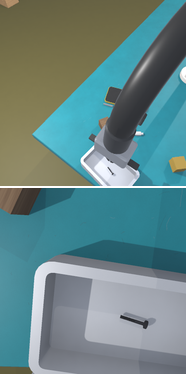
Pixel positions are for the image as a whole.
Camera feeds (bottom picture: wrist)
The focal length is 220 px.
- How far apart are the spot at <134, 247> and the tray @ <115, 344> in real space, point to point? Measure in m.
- 0.088 m
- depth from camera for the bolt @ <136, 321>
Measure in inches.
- 7.4 in
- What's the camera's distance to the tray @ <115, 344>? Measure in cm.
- 20.0 cm
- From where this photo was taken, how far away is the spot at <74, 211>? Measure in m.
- 0.176 m
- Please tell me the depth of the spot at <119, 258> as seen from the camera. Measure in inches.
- 7.2 in
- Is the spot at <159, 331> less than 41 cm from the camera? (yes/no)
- Yes
